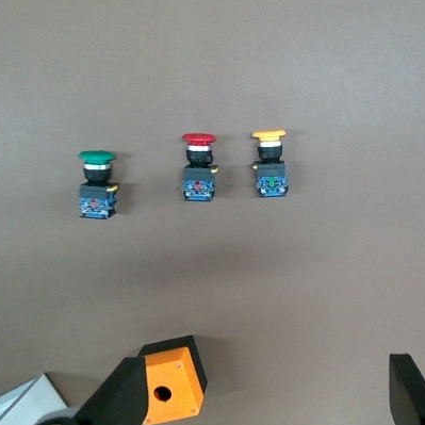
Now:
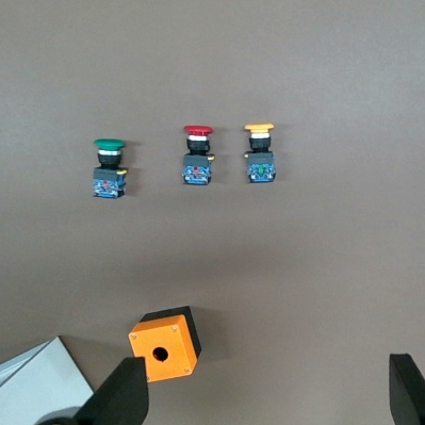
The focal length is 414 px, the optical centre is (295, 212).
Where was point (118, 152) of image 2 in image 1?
[107, 166]
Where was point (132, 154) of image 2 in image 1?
[123, 168]
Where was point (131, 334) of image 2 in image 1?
hidden
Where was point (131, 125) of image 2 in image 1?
[121, 134]
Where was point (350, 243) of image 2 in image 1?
[372, 261]
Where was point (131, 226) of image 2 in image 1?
[125, 248]
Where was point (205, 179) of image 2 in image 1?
[208, 194]
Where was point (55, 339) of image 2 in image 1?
[42, 377]
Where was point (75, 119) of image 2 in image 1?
[56, 129]
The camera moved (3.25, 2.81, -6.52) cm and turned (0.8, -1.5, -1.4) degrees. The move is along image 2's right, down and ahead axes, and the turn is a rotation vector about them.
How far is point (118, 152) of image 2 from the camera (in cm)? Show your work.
Same point in image 1: (107, 166)
Lens distortion: small
With the camera's turn undone = (107, 166) rotated by (-0.8, 1.5, 1.4) degrees = (121, 168)
Shift in y = 168 − 152 = 16 px
Pixels from centre = 168 − 212 = -44 px
Depth = (focal length × move down − pixels from centre × move ahead) / shift = (414 × 2.81 − (-44) × (-6.52)) / 16 = (1163.34 − 286.88) / 16 = 876.46 / 16 = 54.8 cm
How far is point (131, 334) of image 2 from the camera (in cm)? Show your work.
Same point in image 1: hidden, so can't triangulate
Depth ≈ 56.0 cm
